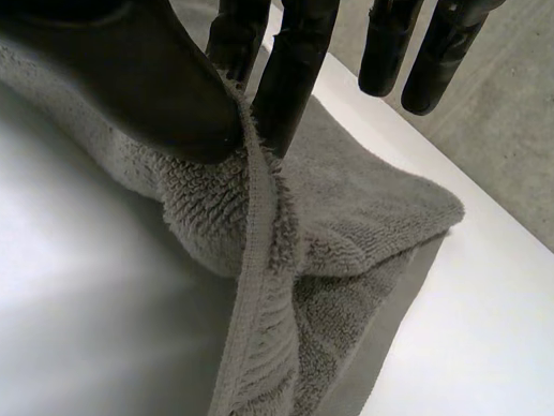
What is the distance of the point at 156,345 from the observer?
0.172 metres

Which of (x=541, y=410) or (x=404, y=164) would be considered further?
(x=404, y=164)

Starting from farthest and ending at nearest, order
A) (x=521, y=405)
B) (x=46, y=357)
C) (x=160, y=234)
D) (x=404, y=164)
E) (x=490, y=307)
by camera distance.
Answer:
(x=404, y=164)
(x=490, y=307)
(x=521, y=405)
(x=160, y=234)
(x=46, y=357)

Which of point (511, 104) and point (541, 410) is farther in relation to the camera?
point (511, 104)

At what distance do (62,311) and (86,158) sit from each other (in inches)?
3.56

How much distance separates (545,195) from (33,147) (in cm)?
63.7

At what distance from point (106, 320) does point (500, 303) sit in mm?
344

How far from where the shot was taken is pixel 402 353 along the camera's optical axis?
25.7 cm

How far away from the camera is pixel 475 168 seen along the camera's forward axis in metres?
0.660

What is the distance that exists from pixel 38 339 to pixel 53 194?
2.90 inches

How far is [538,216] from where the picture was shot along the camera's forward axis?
2.007 ft

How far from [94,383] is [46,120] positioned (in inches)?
5.75

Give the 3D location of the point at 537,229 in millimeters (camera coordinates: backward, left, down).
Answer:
(-612, -367, 31)

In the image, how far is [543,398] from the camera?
0.307 metres

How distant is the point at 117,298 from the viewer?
17.7cm

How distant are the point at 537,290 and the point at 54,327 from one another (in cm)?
47.5

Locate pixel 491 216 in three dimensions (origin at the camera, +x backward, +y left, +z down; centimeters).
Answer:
(-57.0, -28.2, 1.1)

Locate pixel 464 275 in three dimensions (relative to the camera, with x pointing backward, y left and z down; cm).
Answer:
(-38.7, -16.8, 6.0)

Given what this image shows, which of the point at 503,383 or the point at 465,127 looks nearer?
the point at 503,383

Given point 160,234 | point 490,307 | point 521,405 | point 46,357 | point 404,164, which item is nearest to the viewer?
point 46,357

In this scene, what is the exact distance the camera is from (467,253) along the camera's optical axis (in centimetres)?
42.7

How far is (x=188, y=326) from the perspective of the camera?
7.27 inches

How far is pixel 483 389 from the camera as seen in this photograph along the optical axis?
27.5 cm
